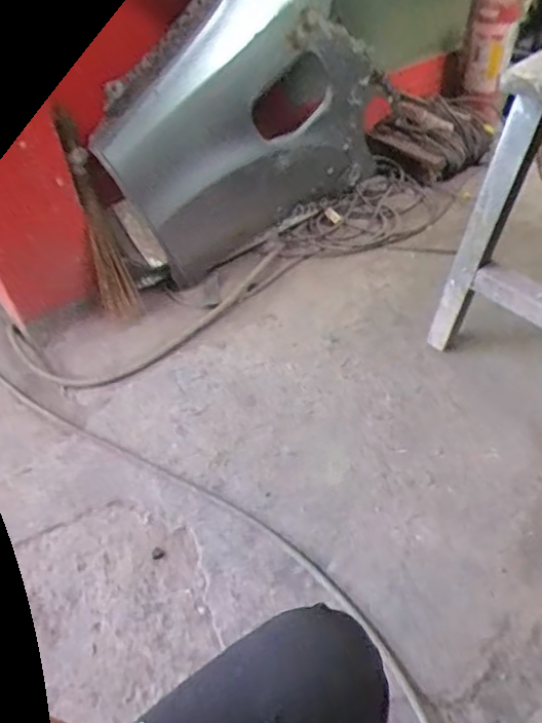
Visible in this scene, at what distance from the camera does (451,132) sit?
66.51 inches

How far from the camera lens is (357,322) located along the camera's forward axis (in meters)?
1.36

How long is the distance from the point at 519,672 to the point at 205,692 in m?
0.57

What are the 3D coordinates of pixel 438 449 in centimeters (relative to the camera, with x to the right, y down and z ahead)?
(31.9, 16.7, 109.8)

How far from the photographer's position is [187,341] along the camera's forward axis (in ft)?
4.52

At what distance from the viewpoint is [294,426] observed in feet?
3.80

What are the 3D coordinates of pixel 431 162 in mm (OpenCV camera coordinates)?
(488, -603, 1753)

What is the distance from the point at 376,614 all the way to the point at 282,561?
0.17m

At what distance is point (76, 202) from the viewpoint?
4.090 feet

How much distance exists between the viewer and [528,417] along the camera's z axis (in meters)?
1.10

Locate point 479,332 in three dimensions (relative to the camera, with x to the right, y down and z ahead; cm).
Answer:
(46.8, -6.6, 129.4)

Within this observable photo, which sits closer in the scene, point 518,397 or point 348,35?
point 518,397

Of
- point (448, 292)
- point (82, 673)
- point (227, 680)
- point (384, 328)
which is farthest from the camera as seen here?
point (384, 328)

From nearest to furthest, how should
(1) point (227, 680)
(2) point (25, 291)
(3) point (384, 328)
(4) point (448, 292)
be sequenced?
(1) point (227, 680) → (4) point (448, 292) → (3) point (384, 328) → (2) point (25, 291)

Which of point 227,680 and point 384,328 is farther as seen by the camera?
point 384,328

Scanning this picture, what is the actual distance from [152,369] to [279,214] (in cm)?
55.6

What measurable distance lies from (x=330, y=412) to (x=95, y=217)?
681mm

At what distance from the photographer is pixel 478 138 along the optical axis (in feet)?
5.70

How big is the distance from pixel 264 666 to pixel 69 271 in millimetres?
1139

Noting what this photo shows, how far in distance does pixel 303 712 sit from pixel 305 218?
1.33 metres

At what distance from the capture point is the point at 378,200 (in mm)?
1692

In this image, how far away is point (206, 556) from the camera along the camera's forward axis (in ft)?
3.29

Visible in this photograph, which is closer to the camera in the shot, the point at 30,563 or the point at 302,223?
the point at 30,563
